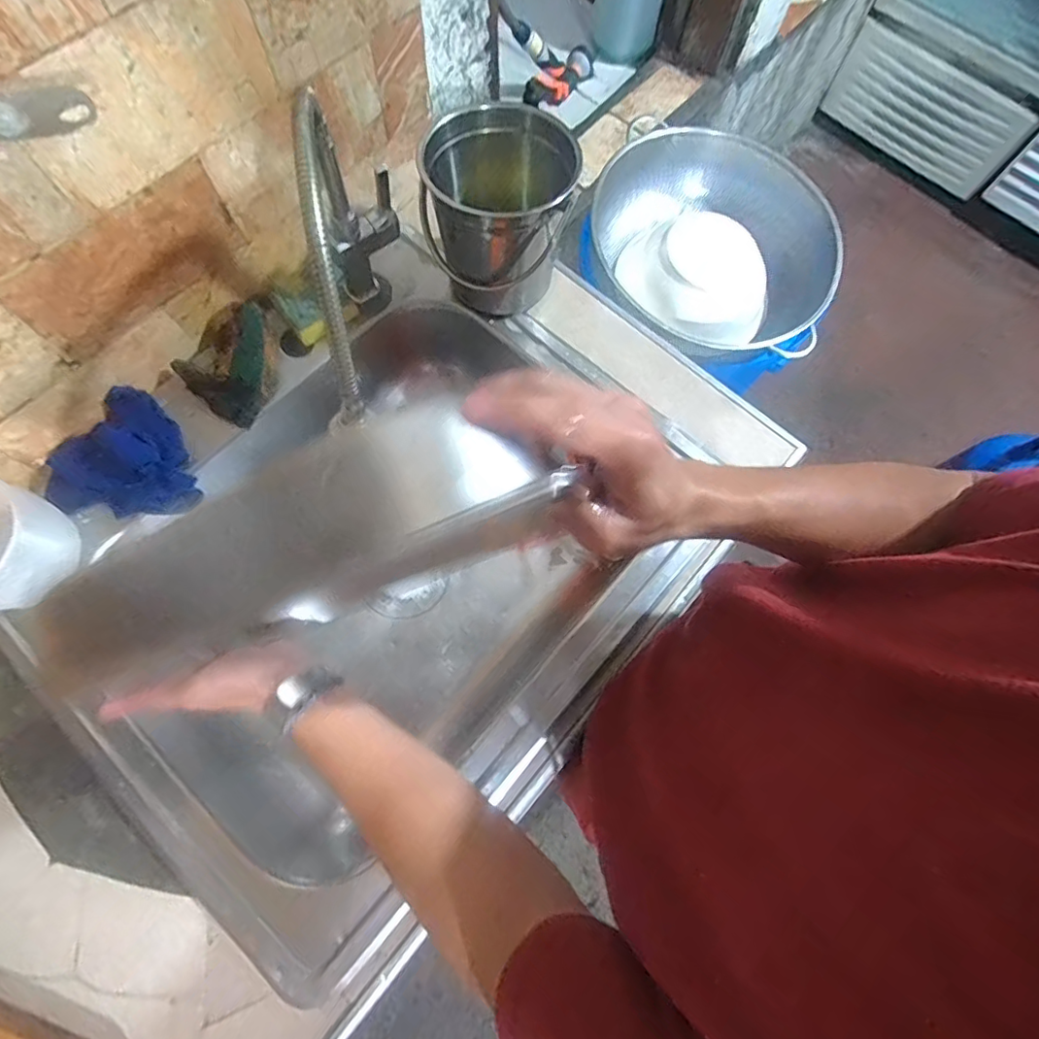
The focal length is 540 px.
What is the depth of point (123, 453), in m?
0.528
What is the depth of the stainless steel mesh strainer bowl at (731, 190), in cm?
73.8
